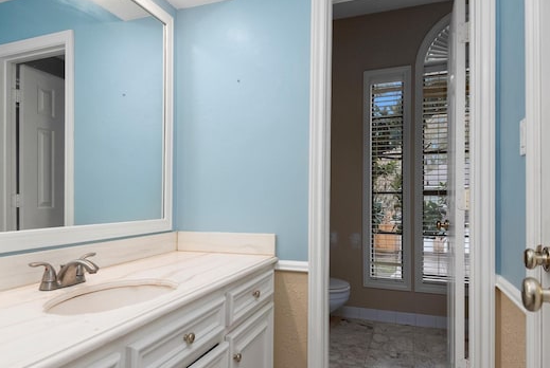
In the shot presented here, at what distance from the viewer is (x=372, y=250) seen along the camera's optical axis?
3156 mm

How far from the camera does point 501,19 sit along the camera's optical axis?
4.47 ft

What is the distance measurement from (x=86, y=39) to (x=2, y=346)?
1.23 metres

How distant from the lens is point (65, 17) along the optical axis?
1372 millimetres

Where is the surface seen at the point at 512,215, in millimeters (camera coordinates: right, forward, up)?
(817, 1193, -108)

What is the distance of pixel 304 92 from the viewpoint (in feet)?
5.58

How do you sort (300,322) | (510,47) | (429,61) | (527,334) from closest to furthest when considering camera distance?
(527,334)
(510,47)
(300,322)
(429,61)

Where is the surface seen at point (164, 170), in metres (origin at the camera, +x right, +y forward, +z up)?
(-0.59, 1.88, 0.07)

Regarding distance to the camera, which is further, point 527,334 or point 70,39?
point 70,39

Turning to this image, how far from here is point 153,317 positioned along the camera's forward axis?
0.86m

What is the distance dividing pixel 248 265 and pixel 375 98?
231cm

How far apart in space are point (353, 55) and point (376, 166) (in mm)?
1059

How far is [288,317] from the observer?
170 cm

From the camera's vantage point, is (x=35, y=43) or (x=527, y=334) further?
(x=35, y=43)

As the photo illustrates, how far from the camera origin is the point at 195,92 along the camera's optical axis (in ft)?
6.33

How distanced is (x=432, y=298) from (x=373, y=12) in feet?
8.39

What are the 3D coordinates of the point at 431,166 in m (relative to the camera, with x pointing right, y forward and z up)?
(1.34, 2.98, 0.15)

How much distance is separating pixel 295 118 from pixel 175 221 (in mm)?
858

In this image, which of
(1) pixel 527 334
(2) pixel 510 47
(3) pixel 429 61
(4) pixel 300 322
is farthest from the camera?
(3) pixel 429 61

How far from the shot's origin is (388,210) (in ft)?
10.2

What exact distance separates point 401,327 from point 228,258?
6.64 feet

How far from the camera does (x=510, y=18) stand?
4.06 ft

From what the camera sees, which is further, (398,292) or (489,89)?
(398,292)
